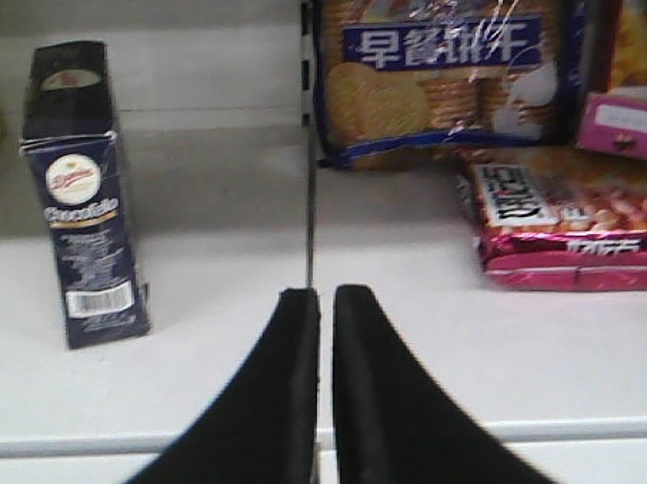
What's the distance to the box located at (72, 142) from the camera position? I need it in millimeters.
324
60 millimetres wide hole, the box located at (72, 142) pass or not
Reply YES or NO.
YES.
